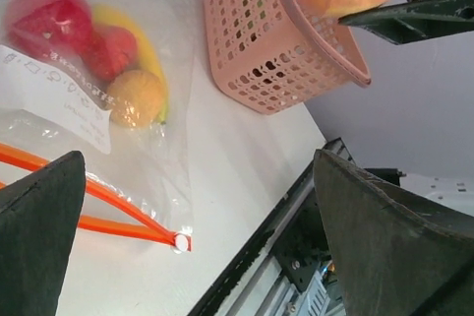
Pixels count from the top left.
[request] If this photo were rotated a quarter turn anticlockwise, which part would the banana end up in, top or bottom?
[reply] bottom
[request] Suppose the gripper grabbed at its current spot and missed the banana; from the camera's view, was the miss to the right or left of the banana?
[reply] right
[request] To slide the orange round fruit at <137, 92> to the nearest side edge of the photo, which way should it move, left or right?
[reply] left
